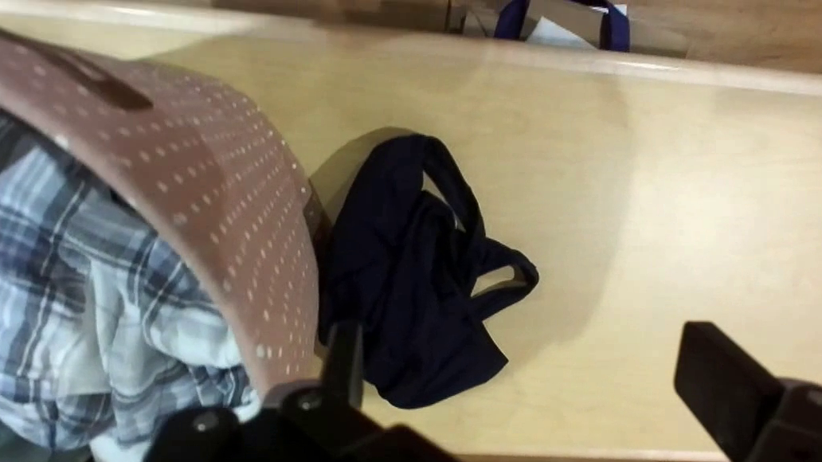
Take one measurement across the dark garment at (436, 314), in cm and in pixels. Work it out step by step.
Real span ≈ 25.4 cm
Edge pixels: (348, 196), (485, 380)
Span in the image = √((485 - 348)² + (380 - 196)²) = 229 px
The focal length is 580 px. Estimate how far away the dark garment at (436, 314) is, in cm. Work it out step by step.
Distance = focal length · real span / span in the image = 580 · 25.4 / 229 = 64.3 cm
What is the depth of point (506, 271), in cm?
71.1
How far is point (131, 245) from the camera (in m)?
0.352
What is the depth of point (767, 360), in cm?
79.9
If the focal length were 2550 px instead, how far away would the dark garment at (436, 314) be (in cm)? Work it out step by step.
Distance = focal length · real span / span in the image = 2550 · 25.4 / 229 = 282.8 cm
